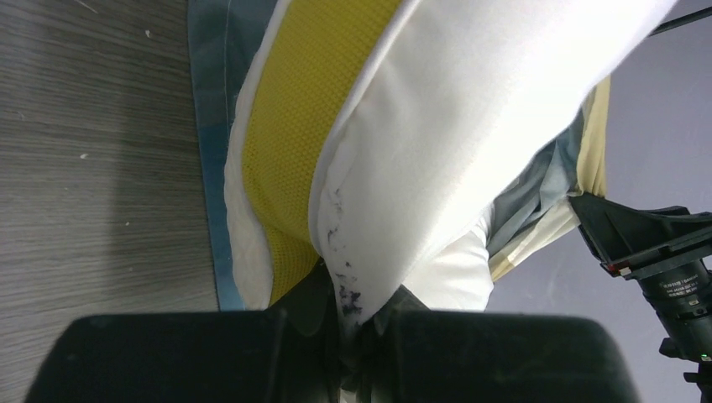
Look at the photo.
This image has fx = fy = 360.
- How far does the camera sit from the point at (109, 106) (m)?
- In this image, the depth of the point at (109, 106) is roughly 0.187 meters.
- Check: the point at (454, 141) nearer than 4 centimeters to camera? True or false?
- False.
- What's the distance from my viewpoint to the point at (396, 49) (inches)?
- Relative to the camera, the point at (396, 49) sits at a depth of 3.4 inches.
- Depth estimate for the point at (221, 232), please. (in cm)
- The range from the camera to the point at (221, 232) is 26.0 centimeters.
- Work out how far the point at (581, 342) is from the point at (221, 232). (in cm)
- The point at (581, 342) and the point at (221, 232) sit about 25.6 centimeters from each other.
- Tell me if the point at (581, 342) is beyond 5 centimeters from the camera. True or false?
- False.
